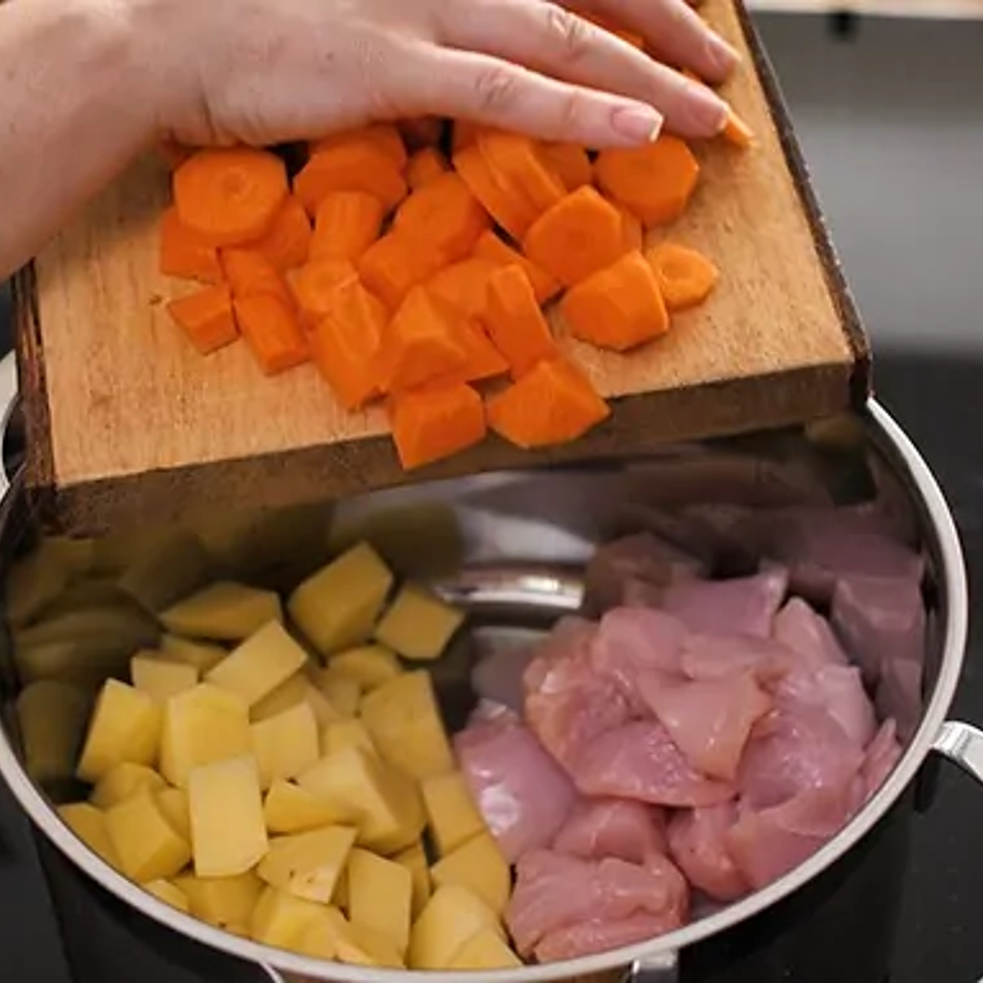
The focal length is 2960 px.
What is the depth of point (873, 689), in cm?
76.8
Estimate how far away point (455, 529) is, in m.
0.830
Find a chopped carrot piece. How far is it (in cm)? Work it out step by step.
Position in the image: (547, 406)
Edges: (486, 419), (599, 393)
Size in the image = √((599 - 486)² + (419 - 393)²) = 116 px
Actual size ≈ 2.7 cm
Depth = focal length · actual size / size in the image = 2960 · 2.7 / 116 = 68.9 cm
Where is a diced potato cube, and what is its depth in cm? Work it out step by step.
Position in the image: (368, 796)
Edges: (316, 763), (422, 832)
Size in the image = √((422 - 316)² + (832 - 763)²) = 126 px
Actual size ≈ 3.2 cm
Depth = focal length · actual size / size in the image = 2960 · 3.2 / 126 = 75.2 cm
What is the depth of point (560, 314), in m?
0.710
